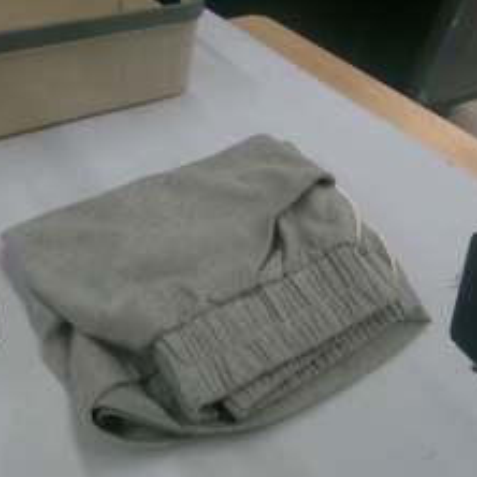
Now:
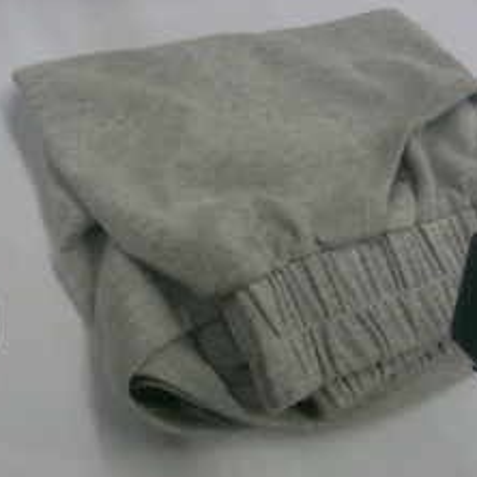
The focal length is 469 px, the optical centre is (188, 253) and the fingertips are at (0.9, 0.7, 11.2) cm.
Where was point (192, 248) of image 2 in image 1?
[122, 319]
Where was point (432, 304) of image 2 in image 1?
[302, 327]
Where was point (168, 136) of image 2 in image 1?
[107, 253]
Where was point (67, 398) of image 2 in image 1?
[57, 441]
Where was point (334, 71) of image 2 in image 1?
[222, 186]
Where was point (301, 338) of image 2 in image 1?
[206, 365]
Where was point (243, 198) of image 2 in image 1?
[161, 283]
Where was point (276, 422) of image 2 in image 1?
[202, 428]
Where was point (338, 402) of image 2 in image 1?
[241, 406]
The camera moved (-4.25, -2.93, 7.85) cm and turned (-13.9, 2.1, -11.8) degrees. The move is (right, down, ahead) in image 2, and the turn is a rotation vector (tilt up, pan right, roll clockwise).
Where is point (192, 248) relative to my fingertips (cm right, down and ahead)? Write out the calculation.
Same point in image 1: (122, 319)
Lens distortion: small
With the camera's turn undone = (122, 319) rotated by (13.9, -2.1, 11.8) degrees = (104, 189)
Disparity in x = 104 - 192 = -88 px
Pixels from centre = 104 - 188 = -84 px
Depth = (focal length × move right - pixels from centre × move ahead) / disparity = (469 × (-4.25) - (-84) × 7.85) / (-88) = (-1993.25 - (-659.4)) / (-88) = -1333.85 / (-88) = 15.2 cm
Right of the camera = (x - centre x) × depth / focal length = (192 - 188) × 15.2 / 469 = 0.1 cm
Down from the camera = (y - centre y) × depth / focal length = (248 - 253) × 15.2 / 469 = -0.2 cm
Offset = (right, down, depth) - fingertips = (0.1, -0.2, 15.2) - (0.9, 0.7, 11.2) = (-0.8, -0.9, 4.0) cm
Would the fingertips close on that exact spot? no
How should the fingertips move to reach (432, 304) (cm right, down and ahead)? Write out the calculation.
Same point in image 1: (302, 327)
Lens distortion: small
With the camera's turn undone = (302, 327) rotated by (13.9, -2.1, 11.8) degrees = (277, 233)
Disparity in x = 277 - 432 = -155 px
Pixels from centre = 277 - 188 = 89 px
Depth = (focal length × move right - pixels from centre × move ahead) / disparity = (469 × (-4.25) - 89 × 7.85) / (-155) = (-1993.25 - 698.65) / (-155) = -2691.9 / (-155) = 17.4 cm
Right of the camera = (x - centre x) × depth / focal length = (432 - 188) × 17.4 / 469 = 9.1 cm
Down from the camera = (y - centre y) × depth / focal length = (304 - 253) × 17.4 / 469 = 1.9 cm
Offset = (right, down, depth) - fingertips = (9.1, 1.9, 17.4) - (0.9, 0.7, 11.2) = (8.2, 1.2, 6.2) cm
Would the fingertips close on that exact spot? no
